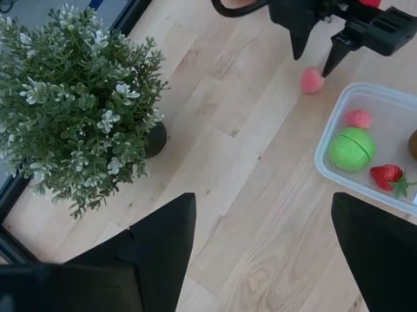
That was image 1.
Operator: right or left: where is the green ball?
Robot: right
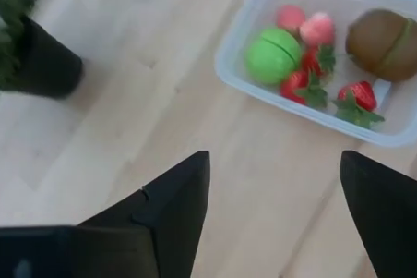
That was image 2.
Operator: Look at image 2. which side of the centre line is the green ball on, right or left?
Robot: right
